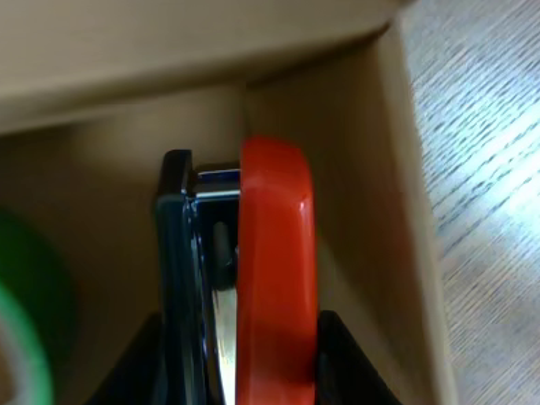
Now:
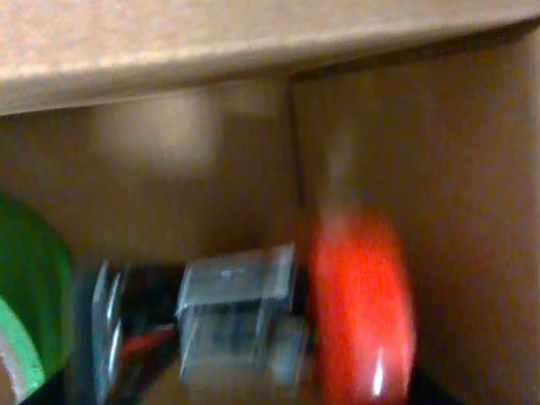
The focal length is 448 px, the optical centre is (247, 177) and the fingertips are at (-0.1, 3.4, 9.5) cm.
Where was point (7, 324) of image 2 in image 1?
[7, 311]
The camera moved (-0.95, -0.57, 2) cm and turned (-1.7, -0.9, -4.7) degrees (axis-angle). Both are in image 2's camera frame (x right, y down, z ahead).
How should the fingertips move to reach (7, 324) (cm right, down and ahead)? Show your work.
Match in image 1: (7, 311)
Lens distortion: small
Without the rotation = (7, 311) rotated by (1.7, 0.9, 4.7) degrees = (8, 276)
Shift in y = 276 - 324 = -48 px
Pixels from centre = 276 - 177 = 99 px
Depth = (focal length × move down - pixels from centre × move ahead) / shift = (448 × (-0.57) - 99 × 2) / (-48) = (-255.36 - 198) / (-48) = -453.36 / (-48) = 9.4 cm
Right of the camera = (x - centre x) × depth / focal length = (7 - 247) × 9.4 / 448 = -5.0 cm
Down from the camera = (y - centre y) × depth / focal length = (324 - 177) × 9.4 / 448 = 3.1 cm
Offset = (right, down, depth) - fingertips = (-5.0, 3.1, 9.4) - (-0.1, 3.4, 9.5) = (-4.9, -0.3, -0.1) cm
Between the fingers? no
